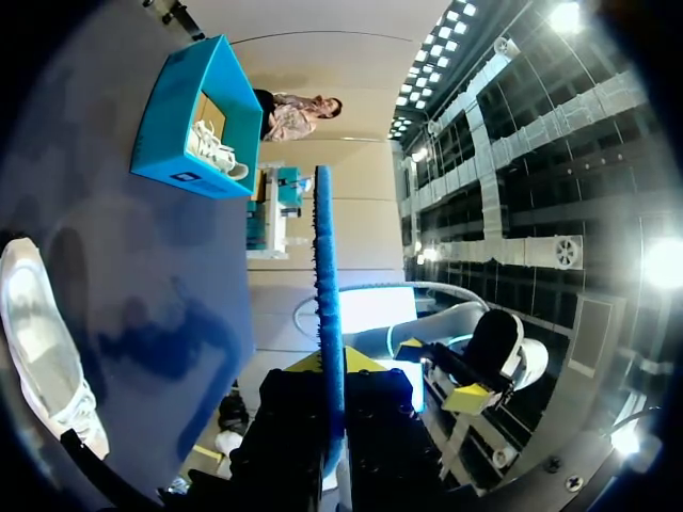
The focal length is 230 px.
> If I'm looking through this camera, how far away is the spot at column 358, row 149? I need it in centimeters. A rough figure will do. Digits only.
250
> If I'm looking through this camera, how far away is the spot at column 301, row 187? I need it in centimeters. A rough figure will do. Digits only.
185
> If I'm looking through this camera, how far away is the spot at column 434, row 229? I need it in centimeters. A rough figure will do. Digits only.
631
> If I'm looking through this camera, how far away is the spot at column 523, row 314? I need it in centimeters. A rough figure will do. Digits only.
337
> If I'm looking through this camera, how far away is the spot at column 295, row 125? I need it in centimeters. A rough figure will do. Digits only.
161
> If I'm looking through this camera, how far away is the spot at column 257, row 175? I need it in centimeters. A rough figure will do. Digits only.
171
